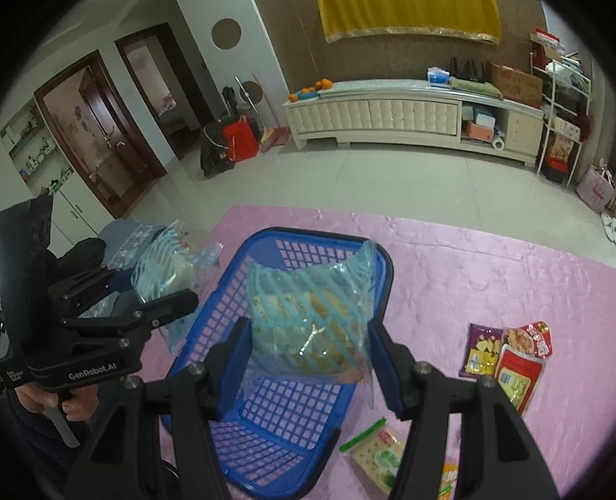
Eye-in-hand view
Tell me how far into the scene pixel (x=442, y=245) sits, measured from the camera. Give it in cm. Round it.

33 centimetres

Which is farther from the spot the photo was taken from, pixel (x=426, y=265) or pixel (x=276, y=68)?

pixel (x=276, y=68)

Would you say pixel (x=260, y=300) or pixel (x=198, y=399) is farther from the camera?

pixel (x=260, y=300)

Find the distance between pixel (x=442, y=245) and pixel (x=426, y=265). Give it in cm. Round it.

5 centimetres

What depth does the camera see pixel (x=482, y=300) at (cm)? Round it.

26 centimetres

